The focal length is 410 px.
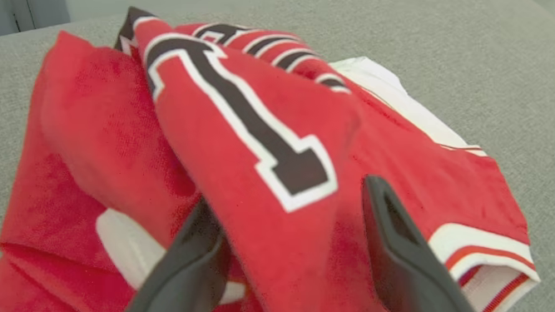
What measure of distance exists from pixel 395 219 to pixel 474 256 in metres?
0.084

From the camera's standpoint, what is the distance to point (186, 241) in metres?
0.082

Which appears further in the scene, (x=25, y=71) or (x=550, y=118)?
(x=550, y=118)

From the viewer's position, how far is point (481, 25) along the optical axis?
0.390 meters

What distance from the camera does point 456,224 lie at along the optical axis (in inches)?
6.41

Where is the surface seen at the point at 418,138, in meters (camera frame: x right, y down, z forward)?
(0.071, -0.009, 0.202)

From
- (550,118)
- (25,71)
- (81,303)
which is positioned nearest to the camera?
(81,303)

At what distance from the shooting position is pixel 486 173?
205 mm

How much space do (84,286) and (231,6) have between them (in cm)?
26.0

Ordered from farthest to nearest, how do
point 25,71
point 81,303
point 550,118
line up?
point 550,118, point 25,71, point 81,303

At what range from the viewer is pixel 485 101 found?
0.310 meters

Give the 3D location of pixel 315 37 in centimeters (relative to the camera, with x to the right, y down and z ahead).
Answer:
(3.0, -9.2, 31.4)

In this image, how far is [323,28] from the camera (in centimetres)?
32.6

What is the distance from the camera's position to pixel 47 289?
0.130m

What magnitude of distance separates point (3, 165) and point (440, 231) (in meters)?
0.199

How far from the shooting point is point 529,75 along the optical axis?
35.1 cm

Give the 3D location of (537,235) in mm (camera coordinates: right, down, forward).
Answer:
(158, 48, 238)

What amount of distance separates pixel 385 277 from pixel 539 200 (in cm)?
22.8

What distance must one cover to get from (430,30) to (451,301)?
1.113 ft

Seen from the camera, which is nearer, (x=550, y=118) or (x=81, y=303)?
(x=81, y=303)

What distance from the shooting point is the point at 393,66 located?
1.013ft

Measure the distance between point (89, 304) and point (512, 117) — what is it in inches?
12.15
